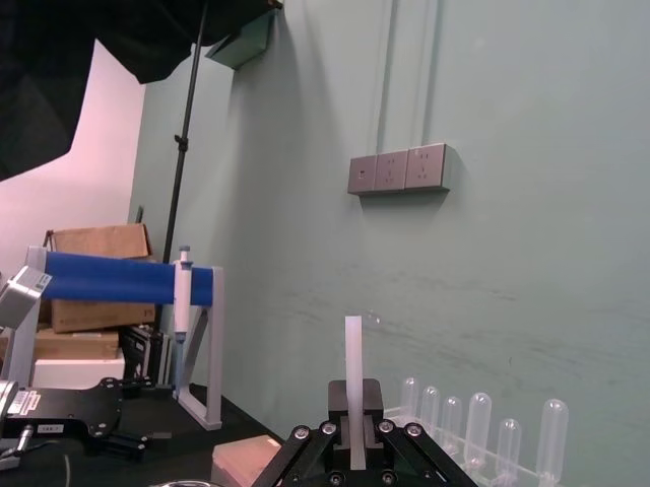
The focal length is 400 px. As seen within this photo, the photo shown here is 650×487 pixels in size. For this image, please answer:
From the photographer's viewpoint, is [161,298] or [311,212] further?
[311,212]

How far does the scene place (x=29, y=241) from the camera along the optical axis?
89.05 inches

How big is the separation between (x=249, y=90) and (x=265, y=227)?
592 millimetres

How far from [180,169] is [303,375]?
2.307 feet

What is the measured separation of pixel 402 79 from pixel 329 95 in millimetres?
270

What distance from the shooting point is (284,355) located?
114.2 cm

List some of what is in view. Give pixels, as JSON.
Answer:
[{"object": "rod", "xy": [354, 366]}]

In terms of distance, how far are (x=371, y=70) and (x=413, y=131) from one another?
254mm

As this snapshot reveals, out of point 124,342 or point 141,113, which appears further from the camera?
point 141,113

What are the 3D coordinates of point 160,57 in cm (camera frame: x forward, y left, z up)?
(128.0, 54.2, 62.3)

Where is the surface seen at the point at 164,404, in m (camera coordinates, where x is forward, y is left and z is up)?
(0.756, 0.314, -0.294)

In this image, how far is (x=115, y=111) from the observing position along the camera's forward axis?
8.231 feet

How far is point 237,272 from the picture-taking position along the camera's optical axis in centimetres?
141.0

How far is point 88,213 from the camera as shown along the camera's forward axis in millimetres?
2442

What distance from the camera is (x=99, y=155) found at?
2.463m

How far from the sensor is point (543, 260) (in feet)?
2.157

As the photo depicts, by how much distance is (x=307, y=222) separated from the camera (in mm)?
1148

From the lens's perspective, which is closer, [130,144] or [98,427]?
[98,427]
